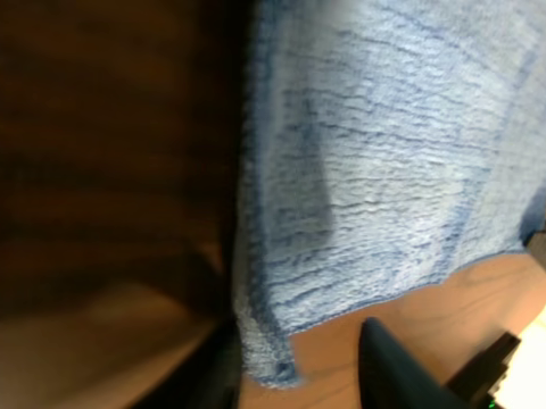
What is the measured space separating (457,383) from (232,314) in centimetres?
37.8

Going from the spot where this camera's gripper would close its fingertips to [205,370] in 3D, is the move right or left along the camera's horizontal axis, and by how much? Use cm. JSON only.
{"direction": "left", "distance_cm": 1.7}

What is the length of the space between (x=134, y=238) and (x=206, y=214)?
0.051 feet

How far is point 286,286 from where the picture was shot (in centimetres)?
10.4

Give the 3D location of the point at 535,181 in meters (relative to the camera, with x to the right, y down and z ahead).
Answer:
(0.176, -0.016, 0.235)

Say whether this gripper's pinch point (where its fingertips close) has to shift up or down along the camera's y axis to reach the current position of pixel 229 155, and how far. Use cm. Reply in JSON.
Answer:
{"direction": "up", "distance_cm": 4.4}

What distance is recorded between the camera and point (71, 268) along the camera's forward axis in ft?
0.220

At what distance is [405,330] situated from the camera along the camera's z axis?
203 millimetres

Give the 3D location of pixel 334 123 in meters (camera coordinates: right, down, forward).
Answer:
(0.015, -0.020, 0.091)

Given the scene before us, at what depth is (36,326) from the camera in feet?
0.222

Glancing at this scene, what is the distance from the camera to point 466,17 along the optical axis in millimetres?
109

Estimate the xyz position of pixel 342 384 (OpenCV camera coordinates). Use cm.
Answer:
(3.4, 8.7, 17.5)

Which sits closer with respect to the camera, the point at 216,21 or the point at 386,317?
the point at 216,21

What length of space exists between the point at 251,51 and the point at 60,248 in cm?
4.9

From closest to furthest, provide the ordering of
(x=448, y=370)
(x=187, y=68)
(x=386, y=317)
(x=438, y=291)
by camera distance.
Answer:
1. (x=187, y=68)
2. (x=386, y=317)
3. (x=438, y=291)
4. (x=448, y=370)

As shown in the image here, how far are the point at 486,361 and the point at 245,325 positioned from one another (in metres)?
0.445

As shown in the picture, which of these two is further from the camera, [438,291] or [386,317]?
[438,291]

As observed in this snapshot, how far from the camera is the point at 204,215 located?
8.1cm

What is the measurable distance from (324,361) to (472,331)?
241mm

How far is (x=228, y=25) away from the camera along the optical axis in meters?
0.067

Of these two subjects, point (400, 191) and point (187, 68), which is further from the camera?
point (400, 191)

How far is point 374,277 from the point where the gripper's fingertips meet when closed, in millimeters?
55

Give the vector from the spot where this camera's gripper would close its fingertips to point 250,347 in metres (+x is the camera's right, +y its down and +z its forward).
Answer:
(-0.011, 0.005, 0.006)

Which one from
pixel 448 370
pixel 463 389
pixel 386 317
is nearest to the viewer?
pixel 386 317

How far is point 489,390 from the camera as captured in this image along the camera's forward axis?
1.249 ft

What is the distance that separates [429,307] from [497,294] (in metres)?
0.168

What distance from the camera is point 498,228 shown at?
22.7 centimetres
